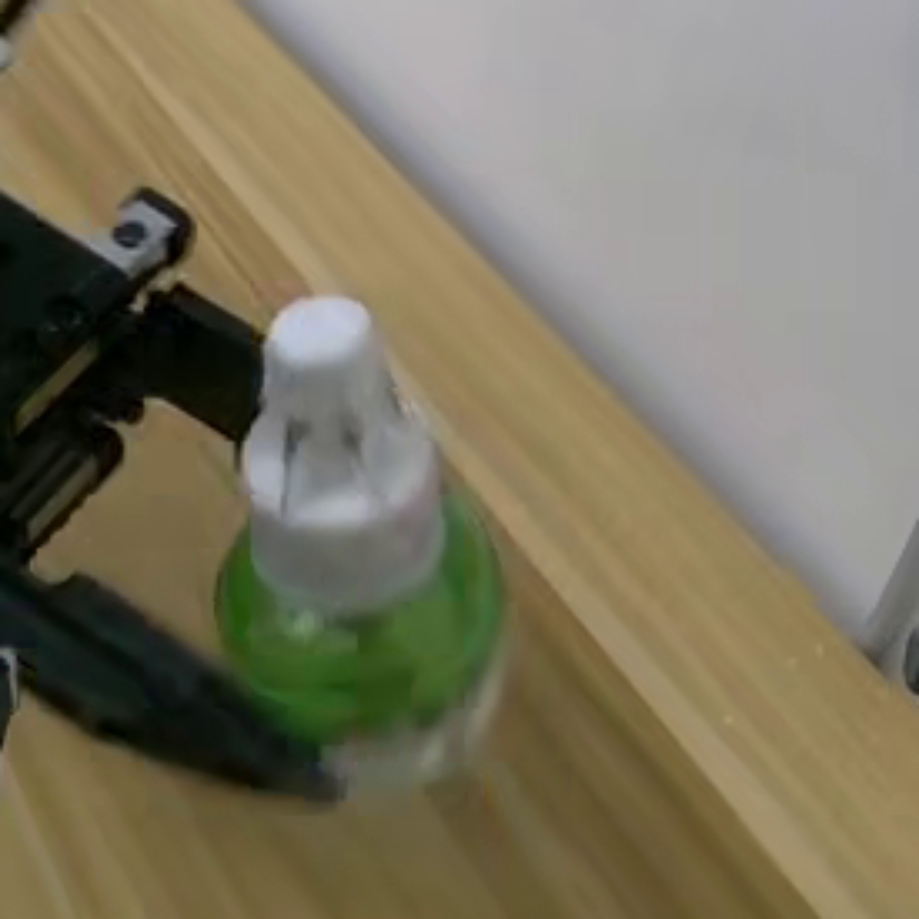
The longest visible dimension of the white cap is 0.05 meters.
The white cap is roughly 0.03 meters across.
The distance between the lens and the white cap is 0.19 meters.
